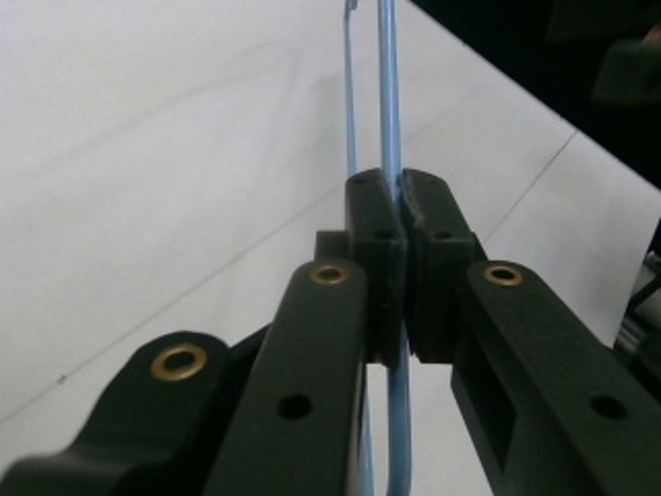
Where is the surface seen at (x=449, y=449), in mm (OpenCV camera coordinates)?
(58, 98, 214)

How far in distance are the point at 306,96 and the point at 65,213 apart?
0.586ft

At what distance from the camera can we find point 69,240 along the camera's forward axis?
0.708 ft

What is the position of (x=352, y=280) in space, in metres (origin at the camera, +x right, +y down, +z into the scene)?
(0.004, 0.006, 0.079)

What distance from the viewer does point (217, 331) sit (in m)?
0.213

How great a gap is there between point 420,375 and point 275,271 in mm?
93

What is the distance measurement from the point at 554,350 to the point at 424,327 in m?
0.033

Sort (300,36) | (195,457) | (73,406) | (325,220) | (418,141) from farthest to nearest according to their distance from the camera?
(300,36) → (418,141) → (325,220) → (73,406) → (195,457)

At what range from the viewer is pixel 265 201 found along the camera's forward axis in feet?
0.863

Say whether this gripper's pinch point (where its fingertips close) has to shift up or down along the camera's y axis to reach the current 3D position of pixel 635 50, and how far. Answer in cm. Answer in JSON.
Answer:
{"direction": "up", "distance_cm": 7.0}

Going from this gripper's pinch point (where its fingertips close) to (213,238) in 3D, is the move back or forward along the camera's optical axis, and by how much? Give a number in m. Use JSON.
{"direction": "forward", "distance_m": 0.133}

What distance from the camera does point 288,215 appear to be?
26.3 cm

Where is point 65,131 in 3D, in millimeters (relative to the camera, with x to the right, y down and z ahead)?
(-141, -63, 249)

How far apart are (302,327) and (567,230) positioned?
327 mm

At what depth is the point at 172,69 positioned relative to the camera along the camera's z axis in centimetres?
30.0

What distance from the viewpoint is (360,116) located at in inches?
13.12

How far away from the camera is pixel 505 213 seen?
32.3cm

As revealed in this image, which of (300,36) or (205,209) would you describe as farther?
(300,36)

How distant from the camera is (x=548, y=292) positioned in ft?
0.240

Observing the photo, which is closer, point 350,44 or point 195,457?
point 195,457

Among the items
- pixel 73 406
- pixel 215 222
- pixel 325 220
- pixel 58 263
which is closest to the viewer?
pixel 73 406

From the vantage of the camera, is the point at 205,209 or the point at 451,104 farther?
the point at 451,104

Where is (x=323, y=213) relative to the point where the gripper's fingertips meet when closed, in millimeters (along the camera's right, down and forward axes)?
(-16, -16, 164)

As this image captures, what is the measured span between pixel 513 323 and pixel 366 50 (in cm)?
36.9

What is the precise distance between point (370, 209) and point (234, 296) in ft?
0.459

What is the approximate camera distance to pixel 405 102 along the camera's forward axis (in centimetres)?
36.2

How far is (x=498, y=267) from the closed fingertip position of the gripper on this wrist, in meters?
0.034
